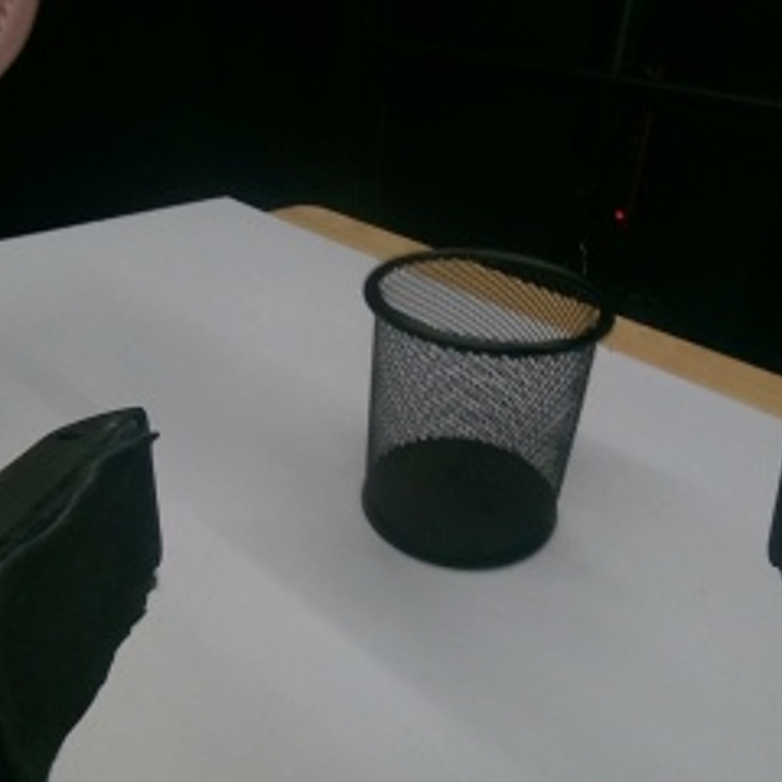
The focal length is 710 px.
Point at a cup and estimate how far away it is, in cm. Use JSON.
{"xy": [483, 425], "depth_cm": 24.1}
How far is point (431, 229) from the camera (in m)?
1.702
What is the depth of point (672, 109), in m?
1.040
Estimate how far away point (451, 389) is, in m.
0.234
